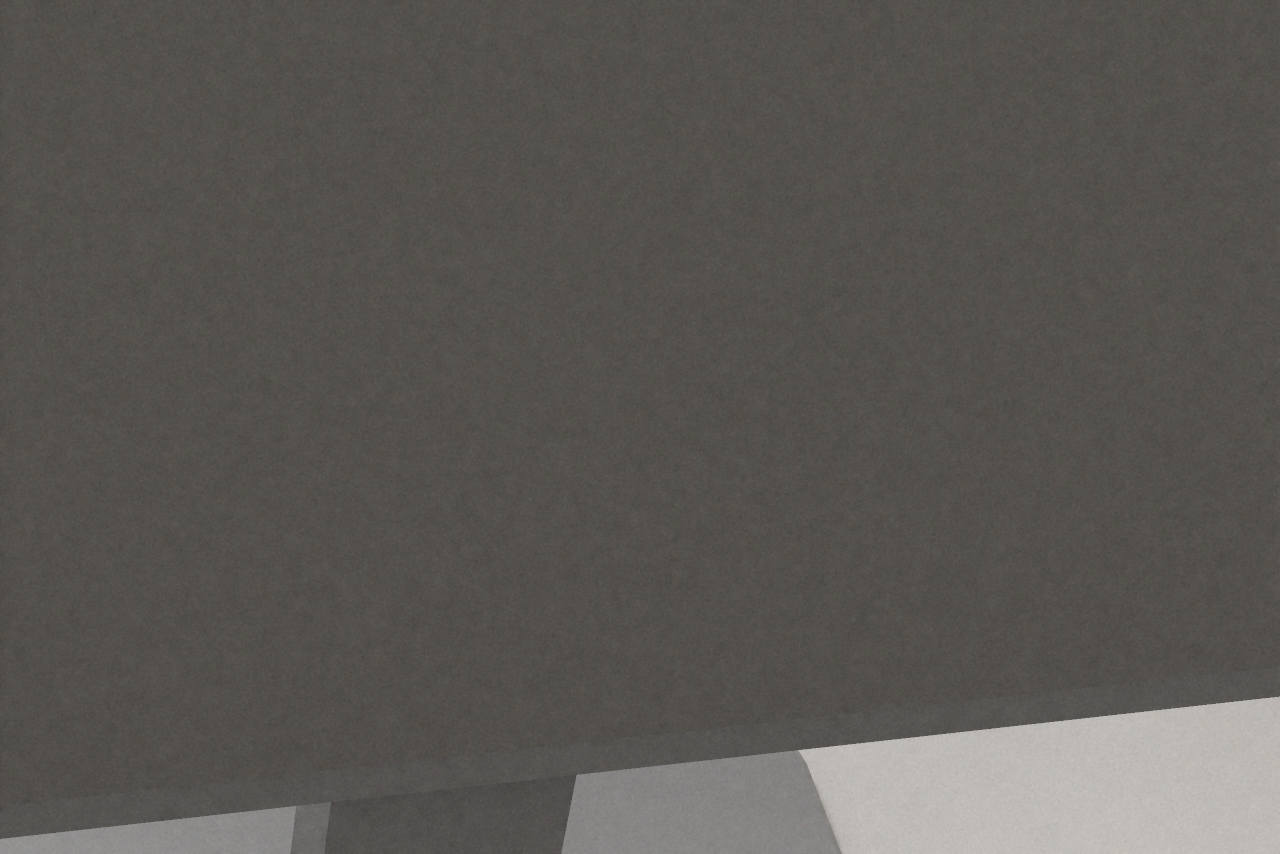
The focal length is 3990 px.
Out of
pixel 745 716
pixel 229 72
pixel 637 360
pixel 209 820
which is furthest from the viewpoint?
pixel 209 820

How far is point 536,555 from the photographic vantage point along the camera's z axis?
31.71 inches

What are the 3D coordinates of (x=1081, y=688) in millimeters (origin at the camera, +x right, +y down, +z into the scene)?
(98, 58, 884)

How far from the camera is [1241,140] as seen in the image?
0.776 m

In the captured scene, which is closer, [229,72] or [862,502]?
[229,72]

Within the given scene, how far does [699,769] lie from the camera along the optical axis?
3.191ft

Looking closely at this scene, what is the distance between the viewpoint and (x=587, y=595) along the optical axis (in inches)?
32.20

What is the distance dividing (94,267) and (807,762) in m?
0.327

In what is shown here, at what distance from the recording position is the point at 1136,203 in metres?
0.780

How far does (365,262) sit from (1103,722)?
0.344 meters

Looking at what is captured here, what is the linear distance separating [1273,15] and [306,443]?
0.201 m

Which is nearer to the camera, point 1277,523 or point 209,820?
point 1277,523

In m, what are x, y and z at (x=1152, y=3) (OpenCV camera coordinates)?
(0.096, -0.079, 0.744)

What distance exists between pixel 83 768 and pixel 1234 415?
9.80 inches

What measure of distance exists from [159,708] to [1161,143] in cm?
23.0

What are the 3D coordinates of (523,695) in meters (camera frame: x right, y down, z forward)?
(-0.024, 0.056, 0.835)

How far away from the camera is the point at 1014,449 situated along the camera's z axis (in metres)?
0.821

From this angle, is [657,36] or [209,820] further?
[209,820]

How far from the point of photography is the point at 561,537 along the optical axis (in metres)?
0.804

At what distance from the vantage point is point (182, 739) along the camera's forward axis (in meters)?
0.816

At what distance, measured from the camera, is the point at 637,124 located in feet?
2.398

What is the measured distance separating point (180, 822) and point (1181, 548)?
24.7cm

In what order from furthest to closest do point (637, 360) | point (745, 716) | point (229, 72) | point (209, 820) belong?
point (209, 820) > point (745, 716) > point (637, 360) > point (229, 72)
